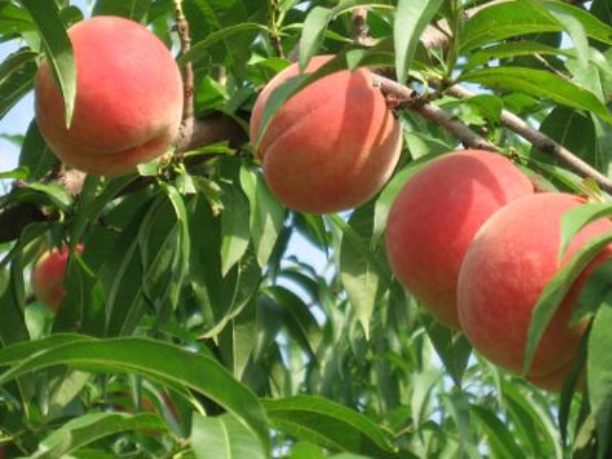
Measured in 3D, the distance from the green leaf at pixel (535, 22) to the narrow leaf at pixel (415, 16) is 3.3 inches.
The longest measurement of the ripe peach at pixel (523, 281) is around 2.9 inches.
